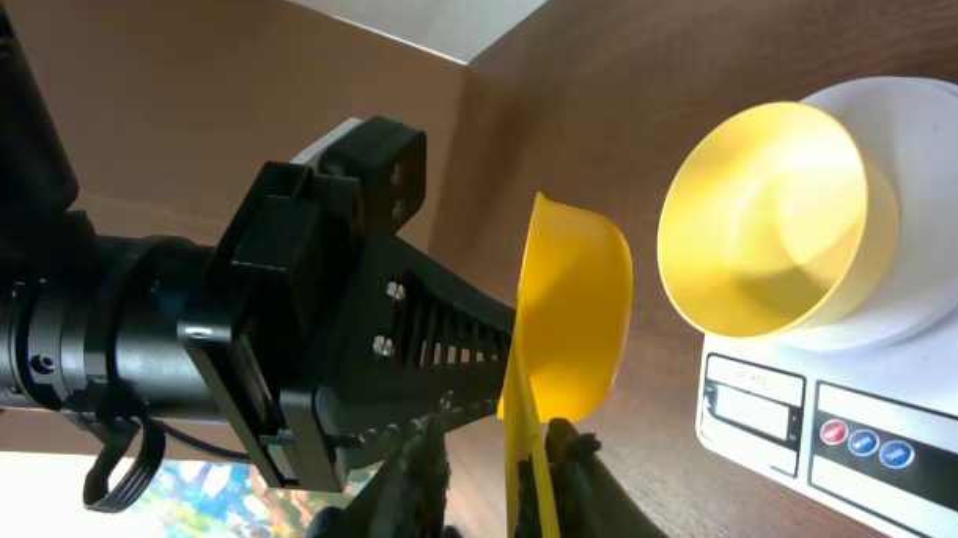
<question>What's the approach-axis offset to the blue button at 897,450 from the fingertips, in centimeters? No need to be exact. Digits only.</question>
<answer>10</answer>
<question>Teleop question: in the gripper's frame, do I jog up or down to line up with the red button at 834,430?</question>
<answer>down</answer>
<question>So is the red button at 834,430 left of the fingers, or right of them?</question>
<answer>right</answer>
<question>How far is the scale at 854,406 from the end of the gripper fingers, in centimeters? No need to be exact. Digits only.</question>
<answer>24</answer>
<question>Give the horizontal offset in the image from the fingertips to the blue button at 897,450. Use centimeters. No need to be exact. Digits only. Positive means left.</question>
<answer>-18</answer>
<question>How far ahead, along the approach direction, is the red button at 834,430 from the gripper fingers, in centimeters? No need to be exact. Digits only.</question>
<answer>13</answer>
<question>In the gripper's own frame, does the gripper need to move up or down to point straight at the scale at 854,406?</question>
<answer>down</answer>
